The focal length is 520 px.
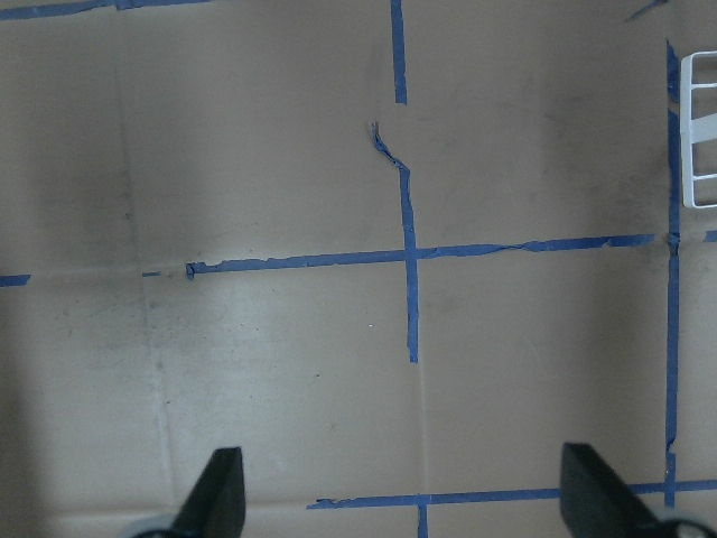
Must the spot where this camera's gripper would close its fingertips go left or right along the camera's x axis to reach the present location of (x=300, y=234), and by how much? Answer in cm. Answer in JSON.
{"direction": "left", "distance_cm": 7.0}

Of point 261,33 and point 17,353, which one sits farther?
point 17,353

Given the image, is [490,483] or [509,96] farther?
[490,483]

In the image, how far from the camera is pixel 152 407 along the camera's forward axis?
1.635 ft

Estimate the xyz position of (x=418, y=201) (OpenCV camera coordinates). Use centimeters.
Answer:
(4.8, -5.9, 47.0)

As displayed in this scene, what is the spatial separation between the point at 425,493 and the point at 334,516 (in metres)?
0.092

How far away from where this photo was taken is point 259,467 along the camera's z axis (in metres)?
0.503

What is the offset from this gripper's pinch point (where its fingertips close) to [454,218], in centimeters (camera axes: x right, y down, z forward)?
(7.0, -10.3, 31.1)

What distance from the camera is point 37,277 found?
19.12 inches

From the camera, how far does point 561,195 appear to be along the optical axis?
467 millimetres

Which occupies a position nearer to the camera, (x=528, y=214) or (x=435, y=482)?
(x=528, y=214)

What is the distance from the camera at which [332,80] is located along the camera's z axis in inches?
18.08

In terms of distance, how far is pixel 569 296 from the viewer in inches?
18.78

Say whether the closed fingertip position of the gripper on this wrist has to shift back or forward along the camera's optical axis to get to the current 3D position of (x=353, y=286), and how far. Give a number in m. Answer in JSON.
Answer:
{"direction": "forward", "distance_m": 0.321}

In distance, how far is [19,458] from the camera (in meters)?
0.508

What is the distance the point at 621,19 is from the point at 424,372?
1.177 ft

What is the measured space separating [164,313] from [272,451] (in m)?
0.168

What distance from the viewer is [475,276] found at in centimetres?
47.7

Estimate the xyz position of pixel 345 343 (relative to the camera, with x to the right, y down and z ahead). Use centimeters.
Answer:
(-1.8, 7.3, 48.7)

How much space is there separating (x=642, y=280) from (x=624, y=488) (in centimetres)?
40.6

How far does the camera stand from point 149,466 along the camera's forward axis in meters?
0.505

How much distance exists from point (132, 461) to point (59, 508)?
0.305 feet

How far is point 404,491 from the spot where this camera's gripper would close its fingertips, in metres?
0.379

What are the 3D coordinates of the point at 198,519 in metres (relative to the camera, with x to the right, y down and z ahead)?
(-0.036, 0.054, 0.110)

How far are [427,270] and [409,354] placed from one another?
0.081 metres
